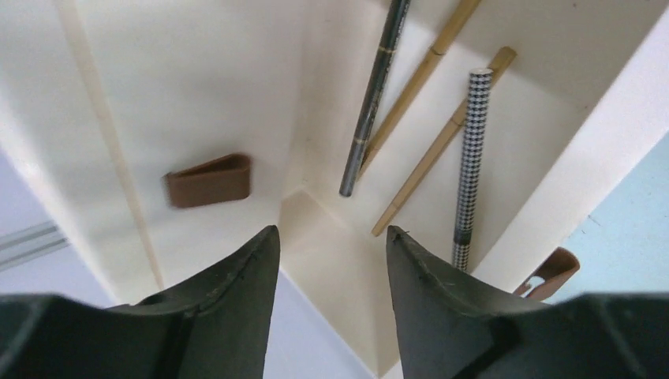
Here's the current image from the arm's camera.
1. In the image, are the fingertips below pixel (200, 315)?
No.
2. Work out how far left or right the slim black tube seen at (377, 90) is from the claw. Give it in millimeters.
It comes to 26 mm to the right.
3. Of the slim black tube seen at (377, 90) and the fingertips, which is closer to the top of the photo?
The slim black tube seen at (377, 90) is closer to the top edge than the fingertips.
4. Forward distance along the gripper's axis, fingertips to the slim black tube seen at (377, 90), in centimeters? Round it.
Approximately 9 cm.
